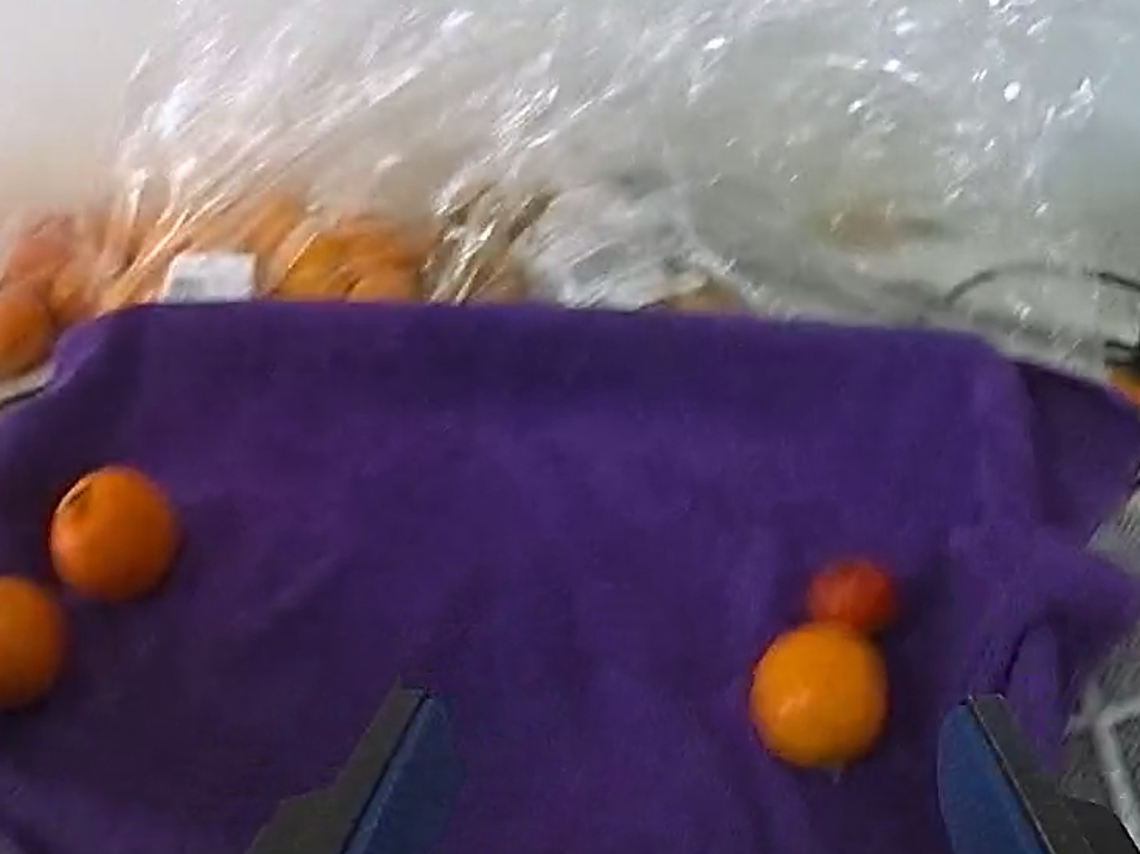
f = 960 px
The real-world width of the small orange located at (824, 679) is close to 3.1 cm.
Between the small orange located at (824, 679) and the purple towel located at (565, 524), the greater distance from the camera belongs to the purple towel.
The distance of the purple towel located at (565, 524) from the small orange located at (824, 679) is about 10.4 cm.
